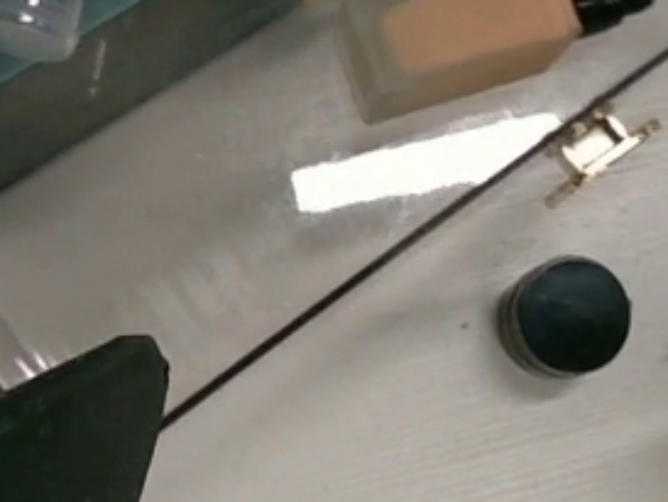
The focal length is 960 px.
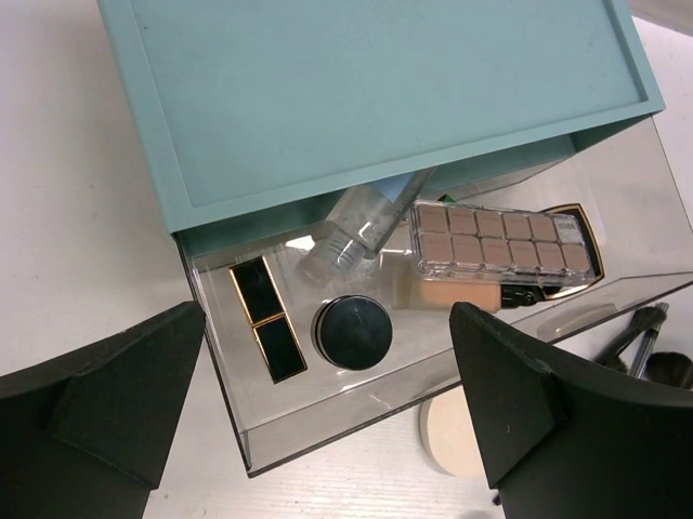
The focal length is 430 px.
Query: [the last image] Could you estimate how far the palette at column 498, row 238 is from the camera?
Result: 0.282 metres
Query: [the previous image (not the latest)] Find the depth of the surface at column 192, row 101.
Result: 0.392 metres
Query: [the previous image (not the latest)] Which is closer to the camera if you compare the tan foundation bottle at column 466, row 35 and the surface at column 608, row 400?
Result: the tan foundation bottle at column 466, row 35
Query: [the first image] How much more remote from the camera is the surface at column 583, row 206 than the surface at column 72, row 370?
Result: 0.265 metres
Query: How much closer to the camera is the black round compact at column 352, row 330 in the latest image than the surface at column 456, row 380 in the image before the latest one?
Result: 0.122 metres
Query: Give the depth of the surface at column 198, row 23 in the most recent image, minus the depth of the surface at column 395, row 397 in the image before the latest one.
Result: -0.159 metres
